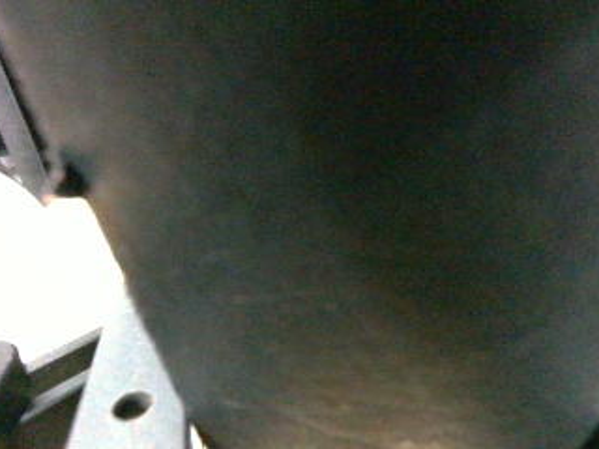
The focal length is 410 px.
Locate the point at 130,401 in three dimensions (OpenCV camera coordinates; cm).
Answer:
(-2.4, 2.5, 5.7)

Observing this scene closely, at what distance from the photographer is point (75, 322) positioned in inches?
11.99

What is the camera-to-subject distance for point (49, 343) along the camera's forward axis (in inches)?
13.20

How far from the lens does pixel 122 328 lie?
69 millimetres

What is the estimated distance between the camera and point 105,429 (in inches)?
2.05

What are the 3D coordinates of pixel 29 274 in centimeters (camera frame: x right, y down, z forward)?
(-18.5, 3.4, 28.1)

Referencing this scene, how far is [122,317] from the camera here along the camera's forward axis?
0.07 m

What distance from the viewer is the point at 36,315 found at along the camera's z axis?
31.5 centimetres

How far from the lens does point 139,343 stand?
66 mm

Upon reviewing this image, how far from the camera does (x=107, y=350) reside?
0.211ft

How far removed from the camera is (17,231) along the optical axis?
10.09 inches
